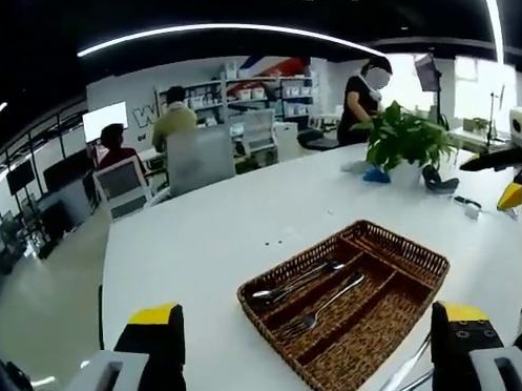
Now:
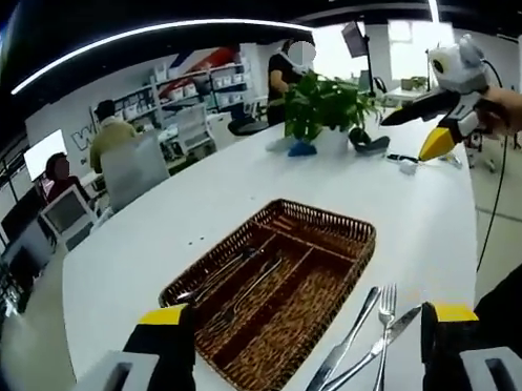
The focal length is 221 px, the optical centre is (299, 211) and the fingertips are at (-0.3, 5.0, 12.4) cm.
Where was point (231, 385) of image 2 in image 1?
[308, 385]
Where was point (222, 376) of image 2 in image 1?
[301, 376]
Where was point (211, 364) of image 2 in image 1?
[294, 363]
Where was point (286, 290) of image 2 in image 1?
[368, 305]
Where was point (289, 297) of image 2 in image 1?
[369, 312]
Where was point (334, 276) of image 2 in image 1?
[409, 300]
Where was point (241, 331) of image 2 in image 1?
[326, 337]
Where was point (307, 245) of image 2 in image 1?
[392, 267]
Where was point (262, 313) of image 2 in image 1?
[347, 323]
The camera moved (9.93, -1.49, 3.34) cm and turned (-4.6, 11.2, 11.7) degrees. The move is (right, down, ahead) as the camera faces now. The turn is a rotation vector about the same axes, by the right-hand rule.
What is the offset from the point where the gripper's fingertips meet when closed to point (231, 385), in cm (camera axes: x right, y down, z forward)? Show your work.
Match in image 1: (308, 385)
Lens distortion: too large to triangulate
Estimated depth: about 19.5 cm
Right of the camera: about -8.2 cm
Down from the camera: about 20.9 cm
From the fingertips = (right, down, depth) - fingertips = (-8.2, 20.9, 19.5) - (-0.3, 5.0, 12.4) = (-7.9, 15.9, 7.1) cm
Between the fingers? no
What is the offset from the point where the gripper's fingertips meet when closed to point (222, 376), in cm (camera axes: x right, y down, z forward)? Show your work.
Match in image 1: (301, 376)
Lens distortion: too large to triangulate
Estimated depth: about 20.1 cm
Right of the camera: about -9.4 cm
Down from the camera: about 20.2 cm
From the fingertips = (right, down, depth) - fingertips = (-9.4, 20.2, 20.1) - (-0.3, 5.0, 12.4) = (-9.1, 15.2, 7.7) cm
Between the fingers? no
